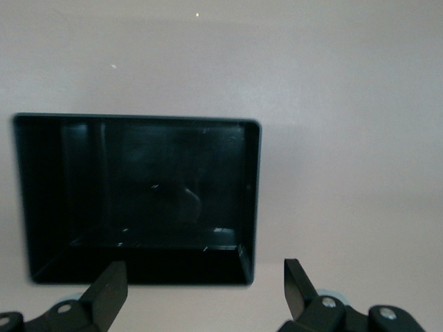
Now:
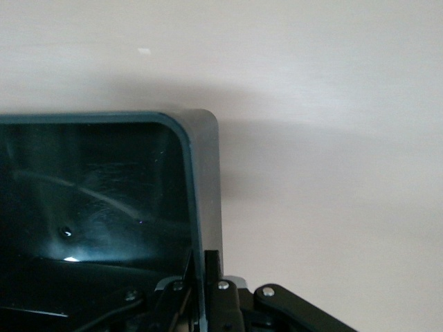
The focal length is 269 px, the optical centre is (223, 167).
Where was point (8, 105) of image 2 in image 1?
[22, 108]
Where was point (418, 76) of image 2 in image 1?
[287, 66]
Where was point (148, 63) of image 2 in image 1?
[117, 73]
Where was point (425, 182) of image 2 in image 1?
[305, 133]
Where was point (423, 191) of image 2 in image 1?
[306, 139]
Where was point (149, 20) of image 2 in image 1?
[116, 45]
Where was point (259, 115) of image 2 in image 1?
[193, 100]
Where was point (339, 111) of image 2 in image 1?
[243, 92]
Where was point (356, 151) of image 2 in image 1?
[258, 117]
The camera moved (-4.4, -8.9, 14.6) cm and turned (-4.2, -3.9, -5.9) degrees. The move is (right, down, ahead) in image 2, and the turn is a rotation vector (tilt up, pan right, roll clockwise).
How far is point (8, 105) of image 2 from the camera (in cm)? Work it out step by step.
Same point in image 1: (22, 108)
Lens distortion: small
With the camera's turn undone = (22, 108) rotated by (4.2, 3.9, 5.9) degrees = (53, 71)
Parallax in x = 53 - 8 = 45 px
Pixels from centre = 53 - 223 = -170 px
Depth = (focal length · move right - pixels from centre · move ahead) / parallax = (269 · (-4.4) - (-170) · 14.6) / 45 = (-1183.6 - (-2482)) / 45 = 1298.4 / 45 = 28.9 cm
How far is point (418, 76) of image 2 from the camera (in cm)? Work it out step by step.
Same point in image 1: (287, 66)
Lens distortion: small
With the camera's turn undone = (287, 66) rotated by (4.2, 3.9, 5.9) degrees = (321, 49)
Parallax in x = 321 - 418 = -97 px
Pixels from centre = 321 - 223 = 98 px
Depth = (focal length · move right - pixels from centre · move ahead) / parallax = (269 · (-4.4) - 98 · 14.6) / (-97) = (-1183.6 - 1430.8) / (-97) = -2614.4 / (-97) = 27.0 cm
